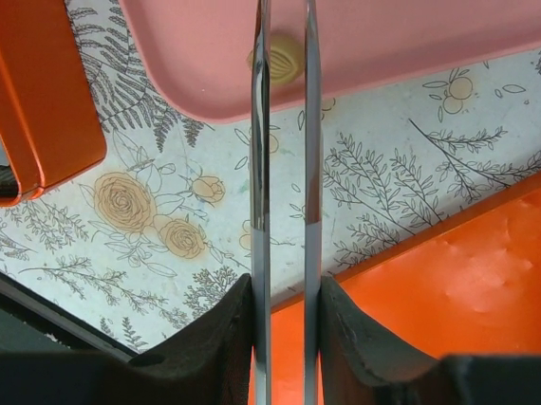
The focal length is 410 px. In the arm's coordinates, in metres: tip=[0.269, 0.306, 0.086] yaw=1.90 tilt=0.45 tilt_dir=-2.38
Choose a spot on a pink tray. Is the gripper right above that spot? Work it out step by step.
Pink tray: at (453, 37)
Where the gripper would land: (319, 199)
Offset right in the picture ≈ 0.055 m
Offset up in the picture ≈ 0.078 m
Picture right, in the arm's axes = (cos(yaw), sin(yaw)) = (cos(1.90), sin(1.90)) = (-0.323, 0.946)
Picture up, in the arm's axes = (-sin(yaw), cos(yaw)) = (-0.946, -0.323)
Move = offset right · picture right + offset up · picture up = 0.055 · (-0.323, 0.946) + 0.078 · (-0.946, -0.323) = (-0.092, 0.027) m
Target = tip + move = (0.269, 0.306) + (-0.092, 0.027) = (0.177, 0.333) m
Length of the move = √((-0.092)² + 0.027²) = 0.096 m
Lined up (within 0.02 m)? 0.096 ≥ 0.02, so no
